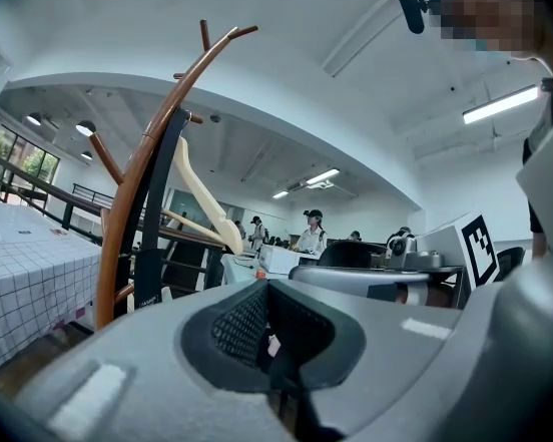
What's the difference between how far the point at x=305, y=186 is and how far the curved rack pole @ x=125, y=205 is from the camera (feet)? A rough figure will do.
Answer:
About 14 feet.
